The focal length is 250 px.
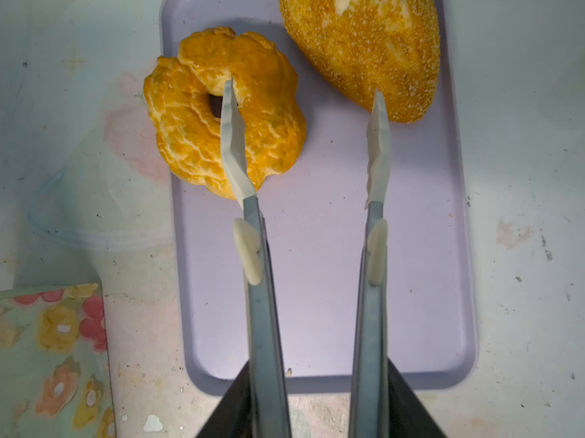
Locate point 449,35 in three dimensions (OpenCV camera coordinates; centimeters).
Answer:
(14.7, -16.0, 22.4)

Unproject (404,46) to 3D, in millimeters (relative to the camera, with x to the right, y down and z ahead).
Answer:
(84, -121, 182)

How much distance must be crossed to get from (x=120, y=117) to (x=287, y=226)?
21.1cm

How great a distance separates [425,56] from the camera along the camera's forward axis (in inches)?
7.36

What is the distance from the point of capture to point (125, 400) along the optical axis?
268 millimetres

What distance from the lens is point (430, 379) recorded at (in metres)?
0.21

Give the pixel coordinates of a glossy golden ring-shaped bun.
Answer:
(192,125)

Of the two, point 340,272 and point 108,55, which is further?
point 108,55

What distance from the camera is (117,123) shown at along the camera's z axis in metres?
0.28

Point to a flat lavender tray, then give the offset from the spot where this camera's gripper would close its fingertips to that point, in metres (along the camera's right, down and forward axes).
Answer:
[318, 283], offset (0.018, 0.004, 0.140)

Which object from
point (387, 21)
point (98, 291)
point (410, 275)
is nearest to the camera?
point (387, 21)

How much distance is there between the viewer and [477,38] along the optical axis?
0.721 ft

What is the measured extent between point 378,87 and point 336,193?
89mm

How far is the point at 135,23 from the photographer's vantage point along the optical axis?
284mm

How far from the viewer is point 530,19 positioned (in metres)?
0.21

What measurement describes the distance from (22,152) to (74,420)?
26.6 centimetres

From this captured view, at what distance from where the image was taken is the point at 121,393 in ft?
0.88

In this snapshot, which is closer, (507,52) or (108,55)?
(507,52)

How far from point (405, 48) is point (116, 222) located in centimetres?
31.1
